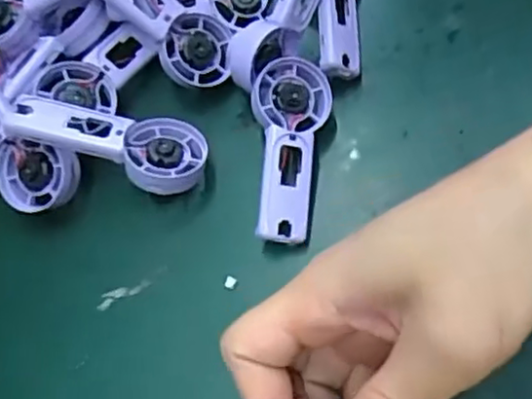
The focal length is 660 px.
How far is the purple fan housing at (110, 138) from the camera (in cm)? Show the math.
Endpoints: (8, 112), (205, 168)
Physical size: about 10.1 cm
Size in the image = sqrt((205 - 8)^2 + (168 - 112)^2) = 205 px
Distance from the camera = focal length * physical size / size in the image = 660 * 10.1 / 205 = 32.5 cm
